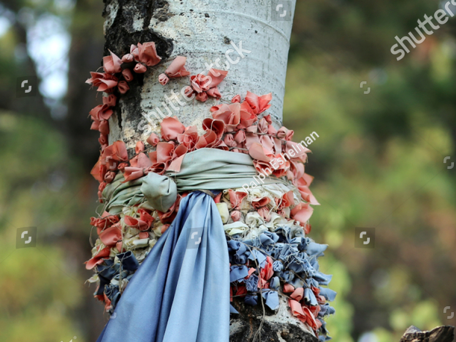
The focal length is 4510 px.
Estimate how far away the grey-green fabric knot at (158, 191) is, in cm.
445.7
